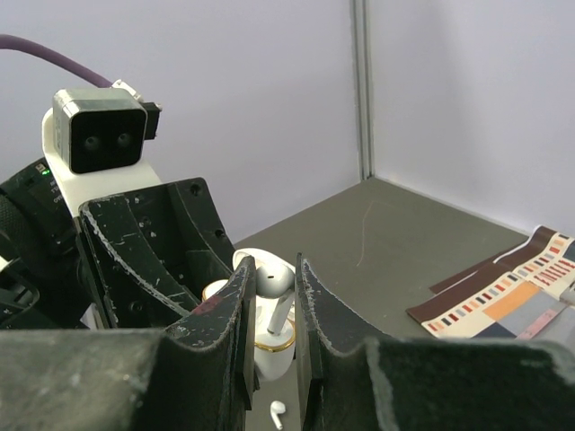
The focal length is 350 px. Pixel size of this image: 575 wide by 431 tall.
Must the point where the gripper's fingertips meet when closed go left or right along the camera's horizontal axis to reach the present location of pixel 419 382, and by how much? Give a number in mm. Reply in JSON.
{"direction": "right", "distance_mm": 16}

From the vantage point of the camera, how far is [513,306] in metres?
0.502

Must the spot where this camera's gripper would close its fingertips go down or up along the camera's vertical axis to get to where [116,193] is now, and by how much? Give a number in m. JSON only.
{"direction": "up", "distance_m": 0.035}

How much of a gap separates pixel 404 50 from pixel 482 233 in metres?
0.405

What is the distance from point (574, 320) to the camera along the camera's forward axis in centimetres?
46.7

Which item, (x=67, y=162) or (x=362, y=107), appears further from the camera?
(x=362, y=107)

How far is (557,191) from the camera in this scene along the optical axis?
593mm

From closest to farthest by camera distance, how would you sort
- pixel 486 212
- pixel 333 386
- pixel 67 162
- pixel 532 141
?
1. pixel 333 386
2. pixel 67 162
3. pixel 532 141
4. pixel 486 212

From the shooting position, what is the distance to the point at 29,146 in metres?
0.547

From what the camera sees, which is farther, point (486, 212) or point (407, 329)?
point (486, 212)

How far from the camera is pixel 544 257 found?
578mm

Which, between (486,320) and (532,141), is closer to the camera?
(486,320)

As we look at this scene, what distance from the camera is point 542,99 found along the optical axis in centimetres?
56.0

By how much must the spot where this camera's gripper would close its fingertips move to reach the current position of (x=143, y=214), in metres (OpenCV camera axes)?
(-0.080, -0.023, 0.054)

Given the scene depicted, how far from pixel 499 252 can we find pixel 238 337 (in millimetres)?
656

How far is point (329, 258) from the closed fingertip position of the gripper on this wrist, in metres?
0.526

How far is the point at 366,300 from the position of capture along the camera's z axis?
560 millimetres

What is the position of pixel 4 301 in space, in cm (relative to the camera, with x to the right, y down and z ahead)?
(-20.8, 6.1, 25.6)

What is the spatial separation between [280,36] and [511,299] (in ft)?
2.049

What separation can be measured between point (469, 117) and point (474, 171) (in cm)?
10.9

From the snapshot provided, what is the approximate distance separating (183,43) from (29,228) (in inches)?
19.41

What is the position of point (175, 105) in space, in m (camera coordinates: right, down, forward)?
(-0.205, -0.207, 0.643)

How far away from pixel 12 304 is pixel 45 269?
43mm

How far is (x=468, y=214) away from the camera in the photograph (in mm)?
721

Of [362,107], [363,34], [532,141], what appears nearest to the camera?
[532,141]

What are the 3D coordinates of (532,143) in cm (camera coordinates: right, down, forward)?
(42.1, -12.9, 59.8)

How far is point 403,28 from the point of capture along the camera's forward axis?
71.4cm
